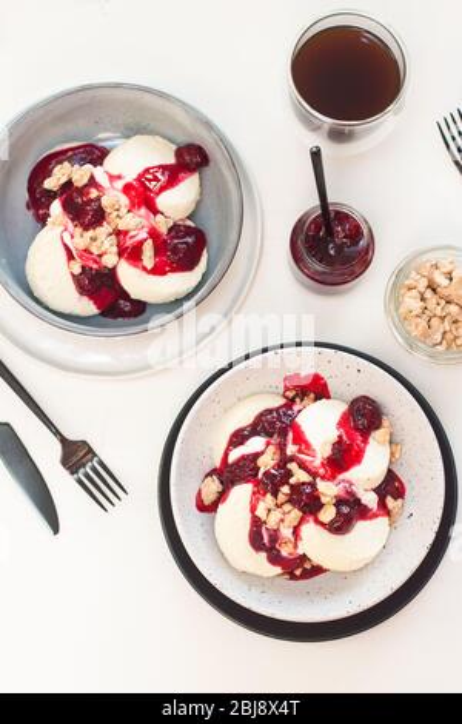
Prompt: Grasp planning: width of the glass rim at (339, 120) in cm?
Response: 7.6 centimeters

Prompt: To grasp the berry jam in jar at (334, 251), what opening width is needed in cm?
Response: 5.4 centimeters

Prompt: Before I do anything, I need to know how wide the glass of dark tea at (348, 76) is. In cm, please.
Response: 8.3 centimeters

Prompt: what is distance of the berry jam in jar at (334, 251) to the camera
In cm, please.
Response: 91.2 centimeters

